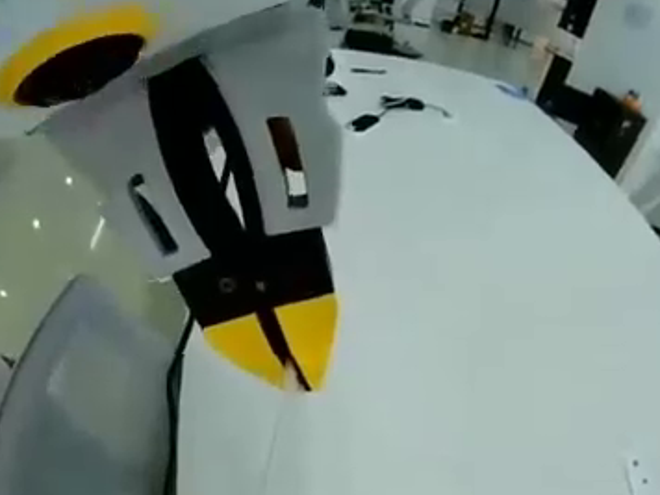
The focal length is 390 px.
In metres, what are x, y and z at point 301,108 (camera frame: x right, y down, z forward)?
(-0.007, -0.037, 0.098)

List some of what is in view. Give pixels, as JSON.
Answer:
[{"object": "bag", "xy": [308, 473]}]

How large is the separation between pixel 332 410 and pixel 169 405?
184mm

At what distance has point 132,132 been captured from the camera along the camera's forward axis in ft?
0.313

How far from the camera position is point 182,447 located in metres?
0.335

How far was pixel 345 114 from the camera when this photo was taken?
3.130 feet

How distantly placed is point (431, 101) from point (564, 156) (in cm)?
44.9

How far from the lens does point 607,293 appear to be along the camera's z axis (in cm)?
61.3

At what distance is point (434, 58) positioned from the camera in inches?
177.34

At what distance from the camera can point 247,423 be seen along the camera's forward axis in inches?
14.38

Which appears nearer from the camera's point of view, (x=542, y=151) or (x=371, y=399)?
(x=371, y=399)

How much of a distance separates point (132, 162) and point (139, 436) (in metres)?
0.341

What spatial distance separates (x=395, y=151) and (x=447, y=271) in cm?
36.3

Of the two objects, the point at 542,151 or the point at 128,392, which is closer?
the point at 128,392

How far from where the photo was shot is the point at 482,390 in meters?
0.429

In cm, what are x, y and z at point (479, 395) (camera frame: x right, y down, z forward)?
(18.3, 17.1, 42.2)

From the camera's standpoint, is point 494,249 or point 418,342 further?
point 494,249

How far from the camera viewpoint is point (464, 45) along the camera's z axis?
505.4 centimetres
